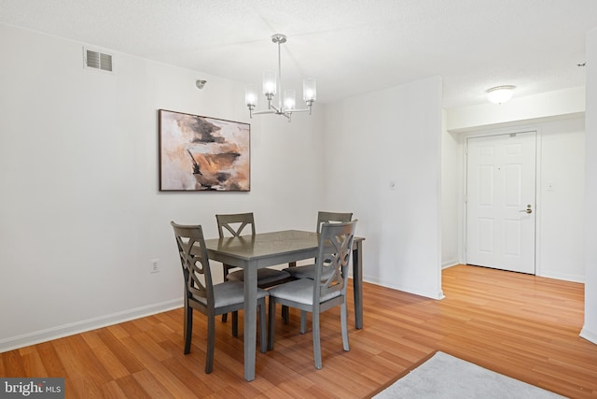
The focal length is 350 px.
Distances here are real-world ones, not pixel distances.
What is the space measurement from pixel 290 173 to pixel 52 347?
305cm

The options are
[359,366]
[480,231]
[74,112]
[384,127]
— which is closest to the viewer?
[359,366]

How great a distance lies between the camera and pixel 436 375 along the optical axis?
7.25 ft

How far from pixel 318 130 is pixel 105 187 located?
2.93 m

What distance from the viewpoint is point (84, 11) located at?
7.95 ft

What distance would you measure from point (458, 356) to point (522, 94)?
3627 millimetres

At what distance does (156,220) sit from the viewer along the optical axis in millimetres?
3377

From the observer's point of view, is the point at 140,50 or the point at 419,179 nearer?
the point at 140,50

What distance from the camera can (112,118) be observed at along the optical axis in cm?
310

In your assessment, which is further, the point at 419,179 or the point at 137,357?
the point at 419,179

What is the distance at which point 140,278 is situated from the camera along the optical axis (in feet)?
10.8

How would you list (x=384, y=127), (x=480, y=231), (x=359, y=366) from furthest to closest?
(x=480, y=231) → (x=384, y=127) → (x=359, y=366)

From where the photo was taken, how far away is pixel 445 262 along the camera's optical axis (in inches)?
210

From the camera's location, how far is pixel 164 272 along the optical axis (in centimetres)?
345

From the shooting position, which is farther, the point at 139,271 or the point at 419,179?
the point at 419,179

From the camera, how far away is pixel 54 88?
9.17 feet

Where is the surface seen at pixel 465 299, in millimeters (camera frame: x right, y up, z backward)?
(1835, -1094, -3787)

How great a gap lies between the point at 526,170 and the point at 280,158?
348 cm

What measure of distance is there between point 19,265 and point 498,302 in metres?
4.43

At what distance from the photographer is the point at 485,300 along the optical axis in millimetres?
3746

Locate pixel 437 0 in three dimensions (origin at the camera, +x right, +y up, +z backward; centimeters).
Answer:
(93, 132, -229)

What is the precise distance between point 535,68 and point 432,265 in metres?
2.30

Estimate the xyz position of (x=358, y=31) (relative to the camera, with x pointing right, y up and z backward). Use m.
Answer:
(0.48, 1.33, -2.73)
